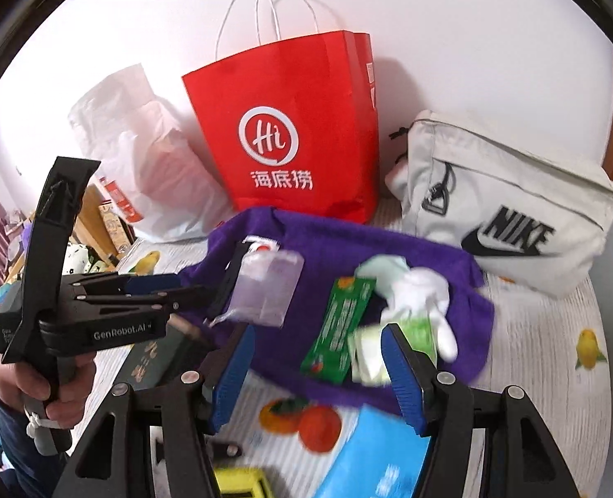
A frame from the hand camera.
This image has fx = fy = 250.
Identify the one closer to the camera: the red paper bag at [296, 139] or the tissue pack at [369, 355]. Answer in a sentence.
That would be the tissue pack.

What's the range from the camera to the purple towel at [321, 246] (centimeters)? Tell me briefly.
35.2 centimetres, roughly.

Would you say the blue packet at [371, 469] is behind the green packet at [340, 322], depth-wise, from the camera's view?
no

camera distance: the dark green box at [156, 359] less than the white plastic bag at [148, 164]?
yes

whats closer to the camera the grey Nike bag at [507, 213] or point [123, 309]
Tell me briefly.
Closer: point [123, 309]

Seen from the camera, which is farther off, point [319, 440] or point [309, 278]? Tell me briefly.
Point [309, 278].

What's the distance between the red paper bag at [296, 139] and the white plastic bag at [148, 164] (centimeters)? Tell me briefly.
Estimated: 22.4 centimetres.

